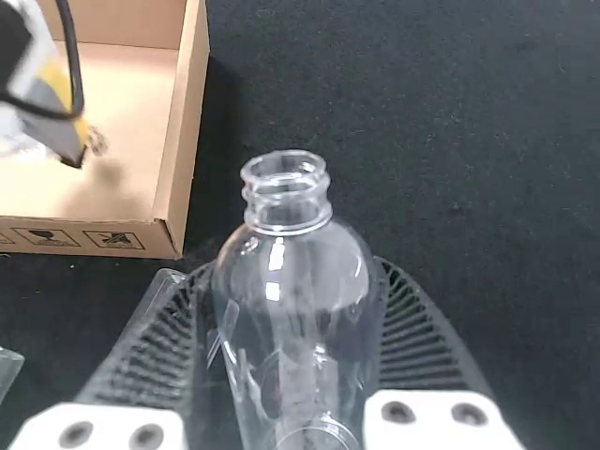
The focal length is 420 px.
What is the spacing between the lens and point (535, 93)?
29.6 cm

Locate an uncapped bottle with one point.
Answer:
(286, 235)

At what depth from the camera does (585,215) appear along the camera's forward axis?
256mm

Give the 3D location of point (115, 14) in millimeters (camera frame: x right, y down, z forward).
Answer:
(-120, -138, 286)

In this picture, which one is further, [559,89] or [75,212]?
[559,89]

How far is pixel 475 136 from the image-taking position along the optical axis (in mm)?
278

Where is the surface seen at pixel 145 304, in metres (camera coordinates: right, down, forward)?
(-0.077, 0.044, 0.221)

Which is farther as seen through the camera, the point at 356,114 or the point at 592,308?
the point at 356,114

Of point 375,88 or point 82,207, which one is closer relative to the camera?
point 82,207

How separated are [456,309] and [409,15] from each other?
0.225 m

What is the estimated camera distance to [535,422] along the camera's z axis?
20.6 cm

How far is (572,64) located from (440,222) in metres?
0.175

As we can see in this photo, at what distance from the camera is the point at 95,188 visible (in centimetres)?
25.0

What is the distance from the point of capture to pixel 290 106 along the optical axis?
282mm

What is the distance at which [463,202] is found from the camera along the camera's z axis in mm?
256

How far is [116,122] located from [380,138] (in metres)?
0.169

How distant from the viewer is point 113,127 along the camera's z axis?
10.67 inches

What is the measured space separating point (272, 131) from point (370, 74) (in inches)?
3.32
